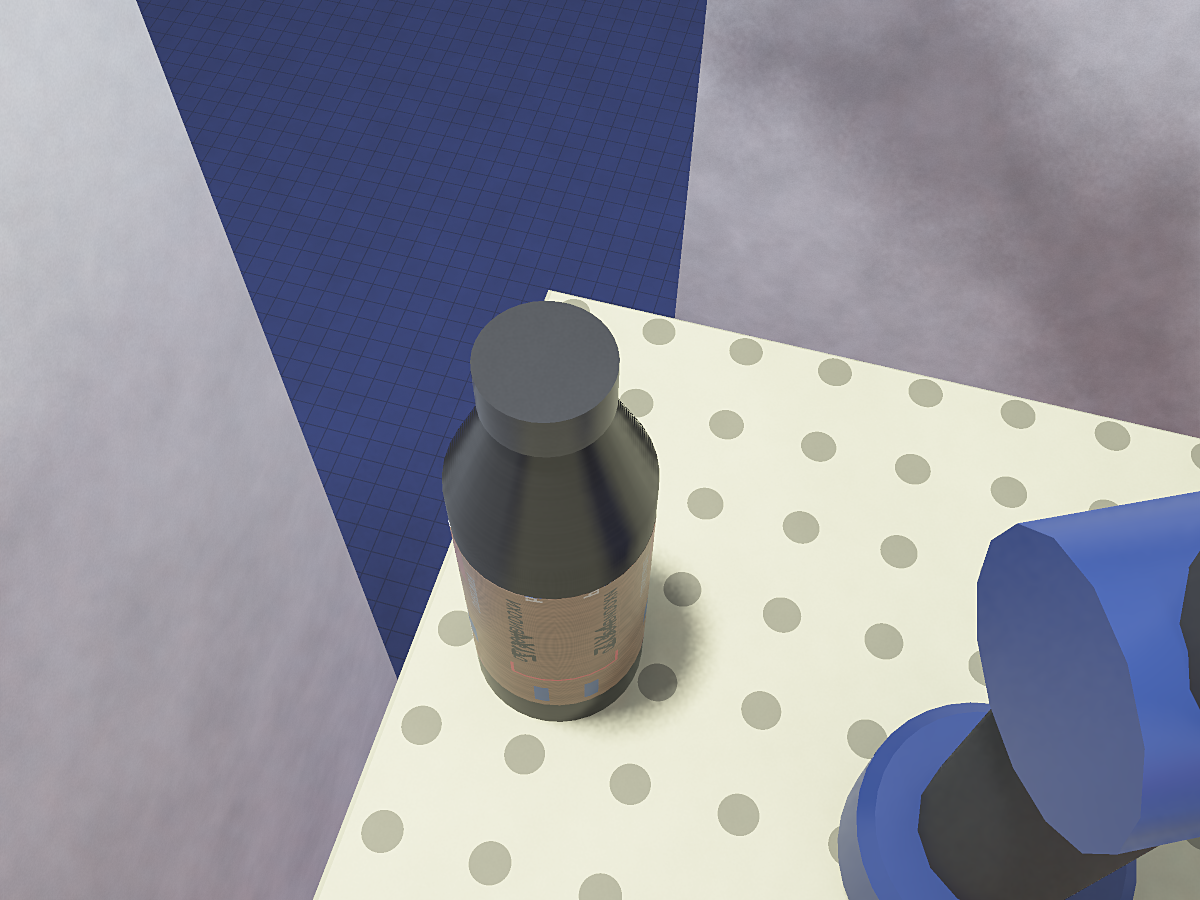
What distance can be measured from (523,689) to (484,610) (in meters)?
0.044

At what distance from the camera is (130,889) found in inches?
21.43

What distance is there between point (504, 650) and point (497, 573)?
1.92 inches

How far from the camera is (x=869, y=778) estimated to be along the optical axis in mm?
313

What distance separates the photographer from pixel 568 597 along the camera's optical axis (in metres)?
0.278

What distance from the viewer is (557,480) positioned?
0.250 meters

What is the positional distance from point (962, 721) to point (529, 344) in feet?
0.539

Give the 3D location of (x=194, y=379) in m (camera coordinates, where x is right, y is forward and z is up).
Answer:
(-0.165, 0.488, 0.029)

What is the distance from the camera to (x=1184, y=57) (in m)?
0.688

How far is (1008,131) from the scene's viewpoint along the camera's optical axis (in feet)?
2.509

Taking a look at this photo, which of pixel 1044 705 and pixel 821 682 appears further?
pixel 821 682

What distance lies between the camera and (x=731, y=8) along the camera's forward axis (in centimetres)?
74.5

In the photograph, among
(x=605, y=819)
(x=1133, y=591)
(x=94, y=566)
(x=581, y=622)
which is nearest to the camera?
(x=1133, y=591)

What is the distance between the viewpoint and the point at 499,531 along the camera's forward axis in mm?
261

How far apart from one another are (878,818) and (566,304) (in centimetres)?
15.8

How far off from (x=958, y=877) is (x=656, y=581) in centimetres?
12.8

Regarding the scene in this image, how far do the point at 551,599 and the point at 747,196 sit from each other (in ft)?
2.132

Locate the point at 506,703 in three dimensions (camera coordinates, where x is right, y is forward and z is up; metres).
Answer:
(-0.028, 0.355, -0.075)

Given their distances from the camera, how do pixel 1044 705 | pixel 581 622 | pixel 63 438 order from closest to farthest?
1. pixel 1044 705
2. pixel 581 622
3. pixel 63 438

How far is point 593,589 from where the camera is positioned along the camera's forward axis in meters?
0.278

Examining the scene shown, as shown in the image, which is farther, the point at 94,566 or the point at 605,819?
the point at 94,566

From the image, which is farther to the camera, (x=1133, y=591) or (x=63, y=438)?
(x=63, y=438)

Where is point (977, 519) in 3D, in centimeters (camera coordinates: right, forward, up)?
(12.3, 39.0, -2.3)
